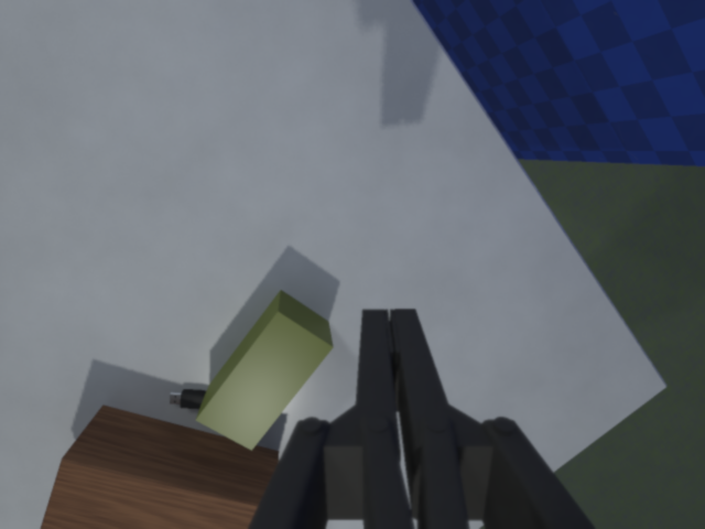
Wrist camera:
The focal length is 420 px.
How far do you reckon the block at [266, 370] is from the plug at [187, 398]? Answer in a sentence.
The segment joining the block at [266, 370] and the plug at [187, 398] has a length of 6.8 cm.
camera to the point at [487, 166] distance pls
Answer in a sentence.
Along the camera's viewing axis, the point at [487, 166] is 25.5 cm out.
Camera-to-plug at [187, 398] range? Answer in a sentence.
From the viewpoint of this photo, the plug at [187, 398] is 26.2 cm away.
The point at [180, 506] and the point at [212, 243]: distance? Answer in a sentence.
Measured in 3D, the distance from the point at [180, 506] to the point at [212, 243] is 14.9 cm.
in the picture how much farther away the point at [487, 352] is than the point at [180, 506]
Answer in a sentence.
Seen from the camera, the point at [487, 352] lies further off than the point at [180, 506] by about 5.6 cm.
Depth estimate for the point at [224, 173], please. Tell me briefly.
The depth of the point at [224, 173] is 23.7 cm.
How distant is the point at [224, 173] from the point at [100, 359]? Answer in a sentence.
The distance from the point at [100, 359] to the point at [224, 173] is 13.9 cm.
